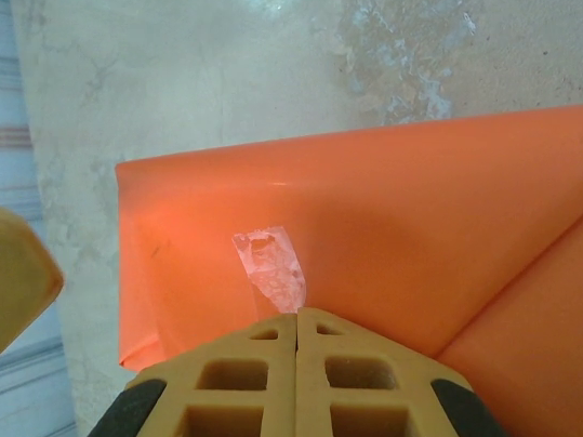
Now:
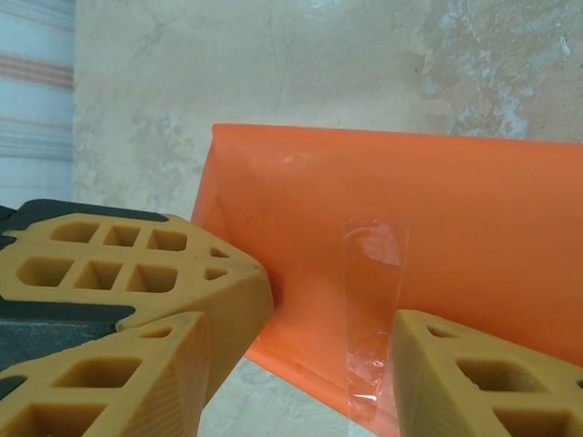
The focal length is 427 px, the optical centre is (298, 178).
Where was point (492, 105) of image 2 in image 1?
[416, 91]
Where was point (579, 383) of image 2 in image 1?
on the gripper
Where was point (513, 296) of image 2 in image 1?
[379, 291]
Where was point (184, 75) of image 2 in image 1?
[131, 114]
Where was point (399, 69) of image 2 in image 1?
[326, 72]
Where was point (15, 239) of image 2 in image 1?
out of view
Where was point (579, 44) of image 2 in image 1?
[482, 18]
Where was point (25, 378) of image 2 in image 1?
on the gripper
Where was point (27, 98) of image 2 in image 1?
out of view
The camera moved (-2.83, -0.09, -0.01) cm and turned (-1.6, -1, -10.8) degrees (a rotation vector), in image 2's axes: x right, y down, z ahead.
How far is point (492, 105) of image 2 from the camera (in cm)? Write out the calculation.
In image 1: (416, 91)
Lens distortion: small
Corrected for the turn = (416, 91) rotated by (1.6, 1, 10.8) degrees = (440, 103)
Shift in x = 440 - 492 = -52 px
Pixels from centre = 440 - 298 = 142 px
Depth = (focal length * move right - pixels from centre * move ahead) / shift = (427 * (-2.83) - 142 * (-0.01)) / (-52) = (-1208.41 - (-1.42)) / (-52) = -1206.99 / (-52) = 23.2 cm
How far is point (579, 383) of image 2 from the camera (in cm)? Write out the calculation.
In image 1: it moves with the camera, so can't triangulate
Estimated depth ~ 6.2 cm
